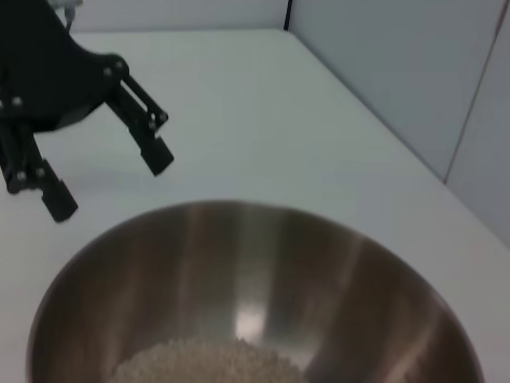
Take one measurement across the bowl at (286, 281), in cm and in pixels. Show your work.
Physical span ≈ 20.4 cm
Opposite edges: (47, 292), (435, 292)
Span in the image = 435 - 47 = 388 px
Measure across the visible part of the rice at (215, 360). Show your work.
Physical span ≈ 9.4 cm
Opposite edges: (127, 360), (288, 360)
Span in the image = 288 - 127 = 161 px
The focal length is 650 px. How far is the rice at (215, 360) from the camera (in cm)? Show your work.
Depth = focal length * physical span / span in the image = 650 * 9.4 / 161 = 38.0 cm
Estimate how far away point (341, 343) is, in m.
0.39
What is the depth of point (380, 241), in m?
0.53
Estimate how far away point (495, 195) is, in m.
0.56
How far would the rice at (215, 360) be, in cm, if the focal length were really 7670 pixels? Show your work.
Depth = focal length * physical span / span in the image = 7670 * 9.4 / 161 = 447.8 cm
